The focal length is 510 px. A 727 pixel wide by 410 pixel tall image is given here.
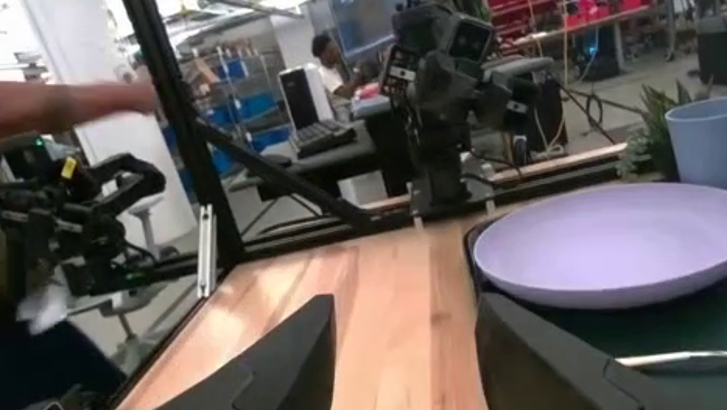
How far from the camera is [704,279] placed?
382mm

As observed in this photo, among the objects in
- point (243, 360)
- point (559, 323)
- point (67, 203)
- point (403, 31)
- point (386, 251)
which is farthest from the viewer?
point (67, 203)

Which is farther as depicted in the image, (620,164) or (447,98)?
(620,164)

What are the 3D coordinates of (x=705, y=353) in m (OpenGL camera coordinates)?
(0.233, -0.101, -0.336)

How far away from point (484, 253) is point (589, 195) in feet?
0.57

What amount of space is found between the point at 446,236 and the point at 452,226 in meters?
0.03

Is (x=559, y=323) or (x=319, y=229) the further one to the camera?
(x=319, y=229)

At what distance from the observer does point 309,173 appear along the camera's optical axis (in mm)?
1240

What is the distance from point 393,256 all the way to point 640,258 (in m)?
0.31

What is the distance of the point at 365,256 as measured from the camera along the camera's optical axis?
725 millimetres

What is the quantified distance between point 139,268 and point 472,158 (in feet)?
2.08

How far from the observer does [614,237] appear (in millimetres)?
543

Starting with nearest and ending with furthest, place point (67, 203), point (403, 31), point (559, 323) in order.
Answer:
point (559, 323) → point (403, 31) → point (67, 203)

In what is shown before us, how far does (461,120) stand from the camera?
28.09 inches

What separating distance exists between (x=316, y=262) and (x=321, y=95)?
1.50 metres

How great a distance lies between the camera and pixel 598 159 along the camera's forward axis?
2.607 feet

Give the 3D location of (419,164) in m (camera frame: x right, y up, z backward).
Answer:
(0.085, 0.060, -0.764)

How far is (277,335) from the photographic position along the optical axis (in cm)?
8.1

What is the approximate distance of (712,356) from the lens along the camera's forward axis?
13.19 inches

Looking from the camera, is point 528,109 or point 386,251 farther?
point 386,251

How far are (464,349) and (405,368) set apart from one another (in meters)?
0.05

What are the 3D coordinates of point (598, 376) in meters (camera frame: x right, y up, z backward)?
(0.032, -0.023, -0.067)

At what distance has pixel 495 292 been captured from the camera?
1.621ft
